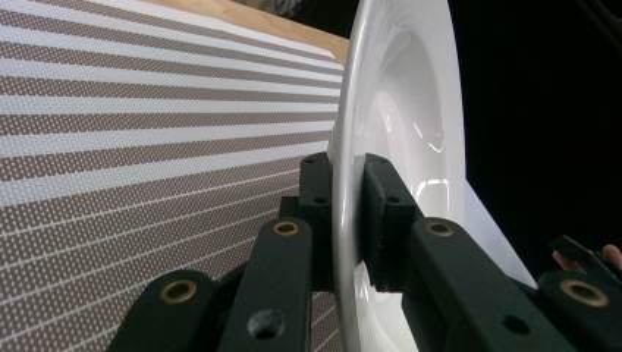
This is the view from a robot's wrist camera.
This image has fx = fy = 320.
please estimate depth for the point at x=131, y=40
(in centimetres) Round it.

Around 21 cm

please estimate depth for the point at x=115, y=52
(in centimetres) Round it.

Around 20 cm

please estimate depth for the point at x=239, y=143
(in centimetres) Round it.

Around 23 cm

please estimate depth for the point at x=401, y=223
(in centimetres) Round it.

Around 8 cm

please estimate depth for the point at x=299, y=250
(in centimetres) Round it.

Around 7 cm

please estimate depth for the point at x=379, y=207
(in centimetres) Round it.

Around 8 cm

What depth does the camera see the point at x=38, y=138 at? (in centimetres) Round it.

Around 15 cm

